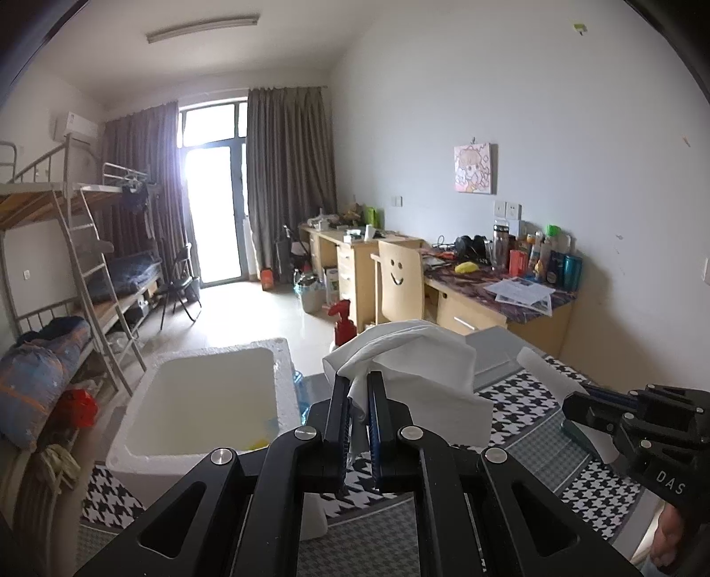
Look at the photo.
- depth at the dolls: Not found.
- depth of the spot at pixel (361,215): 281 centimeters.
